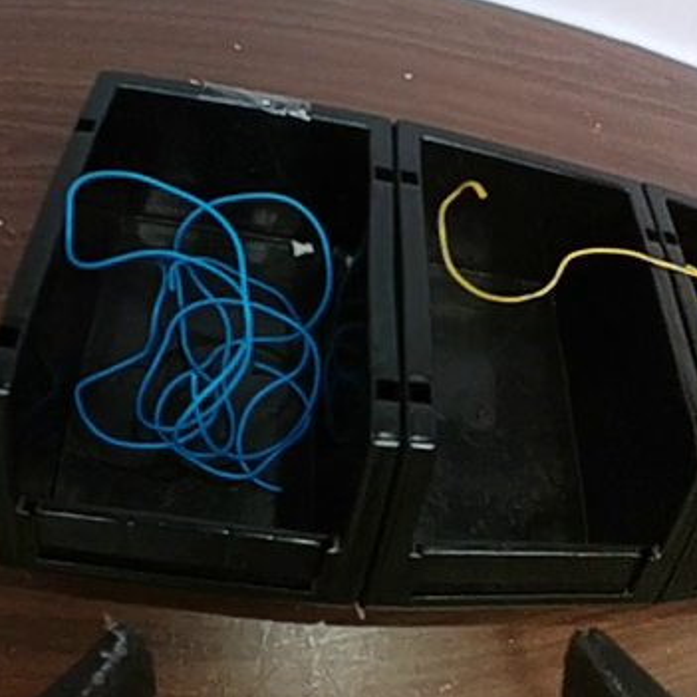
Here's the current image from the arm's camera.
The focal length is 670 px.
Which horizontal direction in the frame leads the black plastic divided bin at x=247, y=134 to the black three-part bin at x=535, y=451?

right

in the picture, is the black plastic divided bin at x=247, y=134 down or up relative to the black three-part bin at x=535, y=451?

up

Does the gripper overshoot the black three-part bin at x=535, y=451 with its fingertips when it advances 4 inches in its pointing direction? Yes or no?

No

